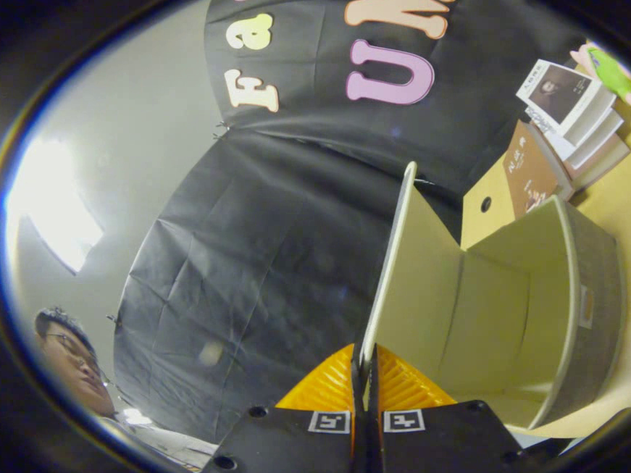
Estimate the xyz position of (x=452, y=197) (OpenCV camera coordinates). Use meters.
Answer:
(0.628, -0.224, 0.968)

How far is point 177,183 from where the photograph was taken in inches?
50.06

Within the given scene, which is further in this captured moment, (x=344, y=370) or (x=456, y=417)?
(x=344, y=370)

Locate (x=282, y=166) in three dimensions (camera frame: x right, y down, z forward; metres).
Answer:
(-0.184, -0.408, 1.176)

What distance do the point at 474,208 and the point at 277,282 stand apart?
31.16 inches

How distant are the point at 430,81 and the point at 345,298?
0.95 metres

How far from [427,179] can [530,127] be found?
715mm

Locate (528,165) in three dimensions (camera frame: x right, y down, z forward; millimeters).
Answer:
(429, -189, 327)

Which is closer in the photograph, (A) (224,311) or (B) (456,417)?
(B) (456,417)

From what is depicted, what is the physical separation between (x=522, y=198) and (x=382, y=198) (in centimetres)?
65.8

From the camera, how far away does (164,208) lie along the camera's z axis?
1.18 meters

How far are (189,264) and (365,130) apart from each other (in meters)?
1.03

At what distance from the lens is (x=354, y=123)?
3.110ft

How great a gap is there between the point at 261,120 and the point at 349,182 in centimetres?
69.5

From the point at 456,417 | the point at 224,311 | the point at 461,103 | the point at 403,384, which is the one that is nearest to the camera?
the point at 456,417

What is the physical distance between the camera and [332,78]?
30.04 inches

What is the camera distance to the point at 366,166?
1.08 meters

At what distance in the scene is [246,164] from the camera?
1.24 m

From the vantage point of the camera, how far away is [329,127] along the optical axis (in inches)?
40.77

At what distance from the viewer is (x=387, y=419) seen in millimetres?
56

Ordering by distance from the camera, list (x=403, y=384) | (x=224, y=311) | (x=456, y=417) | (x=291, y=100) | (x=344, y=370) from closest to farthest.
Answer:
(x=456, y=417) < (x=403, y=384) < (x=344, y=370) < (x=224, y=311) < (x=291, y=100)

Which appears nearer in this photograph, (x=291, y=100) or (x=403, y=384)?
(x=403, y=384)

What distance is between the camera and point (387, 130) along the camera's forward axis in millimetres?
895
